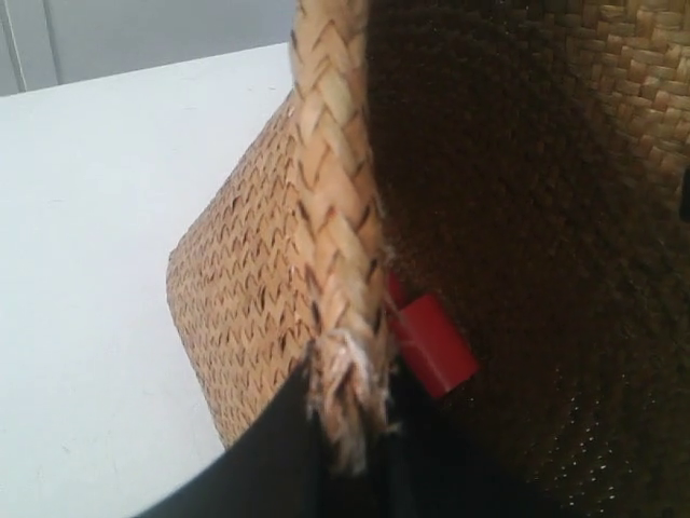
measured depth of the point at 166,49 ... 99.5 centimetres
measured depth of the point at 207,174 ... 52.4 centimetres
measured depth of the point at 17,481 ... 32.3 centimetres
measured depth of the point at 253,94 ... 62.4 centimetres
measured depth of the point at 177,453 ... 35.2 centimetres
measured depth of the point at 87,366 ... 37.7 centimetres
